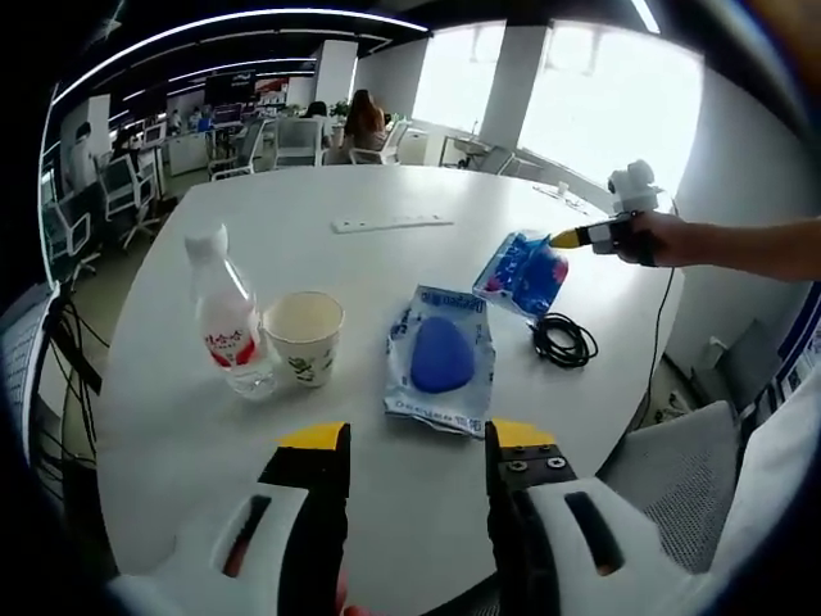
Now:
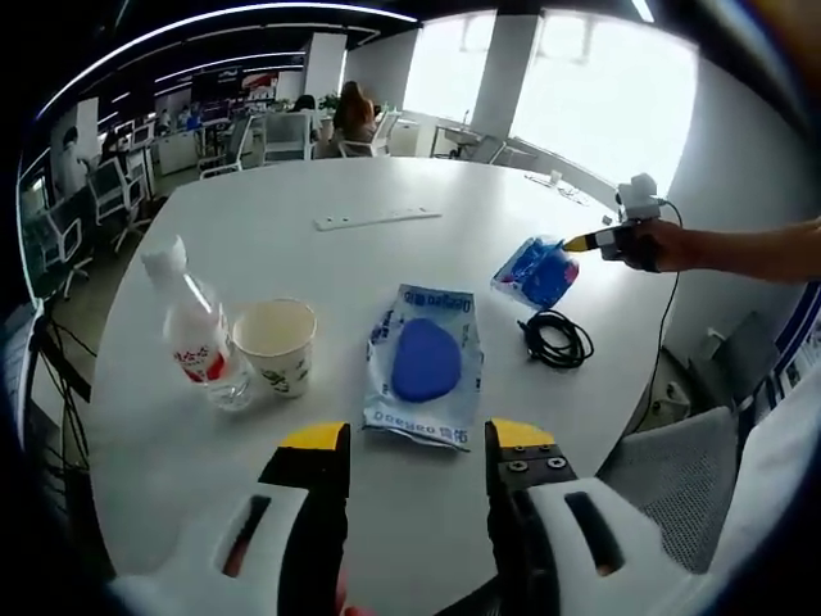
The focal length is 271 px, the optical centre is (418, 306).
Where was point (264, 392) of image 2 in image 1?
[288, 380]
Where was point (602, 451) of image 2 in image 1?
[604, 449]
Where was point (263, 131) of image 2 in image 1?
[275, 136]
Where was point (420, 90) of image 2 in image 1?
[429, 99]
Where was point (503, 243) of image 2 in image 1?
hidden
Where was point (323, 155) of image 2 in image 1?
[334, 162]
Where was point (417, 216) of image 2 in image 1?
[431, 222]
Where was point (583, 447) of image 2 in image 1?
[585, 445]
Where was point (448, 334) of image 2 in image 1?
[462, 331]
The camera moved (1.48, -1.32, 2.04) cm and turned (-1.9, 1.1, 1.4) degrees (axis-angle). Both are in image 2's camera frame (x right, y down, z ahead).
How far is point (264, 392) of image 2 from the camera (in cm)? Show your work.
Match in image 1: (288, 380)
Lens distortion: too large to triangulate
Depth by eye ≈ 23.3 cm
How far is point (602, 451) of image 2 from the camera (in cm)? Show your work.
Match in image 1: (604, 449)
Lens distortion: too large to triangulate
Depth by eye ≈ 23.4 cm
